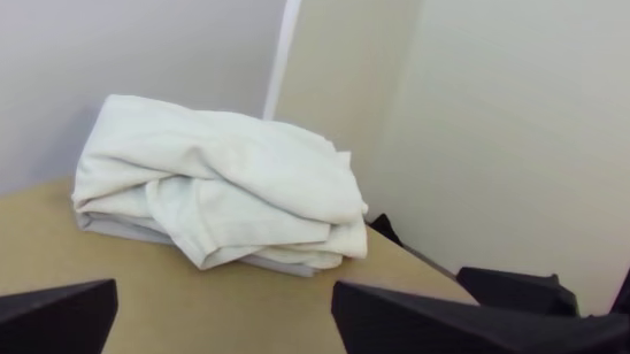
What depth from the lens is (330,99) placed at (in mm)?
1167

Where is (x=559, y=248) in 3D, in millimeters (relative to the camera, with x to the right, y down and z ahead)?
(1000, 265, 1357)

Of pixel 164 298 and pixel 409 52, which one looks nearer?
pixel 164 298

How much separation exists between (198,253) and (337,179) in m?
0.155

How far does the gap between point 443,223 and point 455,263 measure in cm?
19.2

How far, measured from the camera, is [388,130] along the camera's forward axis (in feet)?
5.822

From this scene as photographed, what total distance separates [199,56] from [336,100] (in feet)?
1.975

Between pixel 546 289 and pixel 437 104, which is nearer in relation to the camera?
pixel 546 289

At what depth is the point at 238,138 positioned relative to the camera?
41.2 centimetres

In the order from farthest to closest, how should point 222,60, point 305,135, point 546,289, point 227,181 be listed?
point 222,60, point 305,135, point 227,181, point 546,289

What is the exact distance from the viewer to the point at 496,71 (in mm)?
1397

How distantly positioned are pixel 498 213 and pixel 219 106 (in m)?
1.232

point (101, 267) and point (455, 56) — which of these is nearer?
point (101, 267)

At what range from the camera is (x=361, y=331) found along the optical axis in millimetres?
96

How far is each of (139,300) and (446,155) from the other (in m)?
1.494

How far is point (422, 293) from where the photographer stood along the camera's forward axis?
1.497ft

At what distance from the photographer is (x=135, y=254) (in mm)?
369

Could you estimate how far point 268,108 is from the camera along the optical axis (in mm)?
933

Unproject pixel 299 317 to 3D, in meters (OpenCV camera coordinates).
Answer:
(-0.011, 0.136, 0.368)

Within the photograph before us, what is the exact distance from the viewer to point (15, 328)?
50 millimetres

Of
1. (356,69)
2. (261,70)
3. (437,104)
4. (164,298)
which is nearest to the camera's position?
(164,298)

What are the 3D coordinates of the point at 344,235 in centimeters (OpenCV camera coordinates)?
(3.1, 5.9, 40.3)

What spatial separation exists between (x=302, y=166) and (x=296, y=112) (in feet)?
2.116
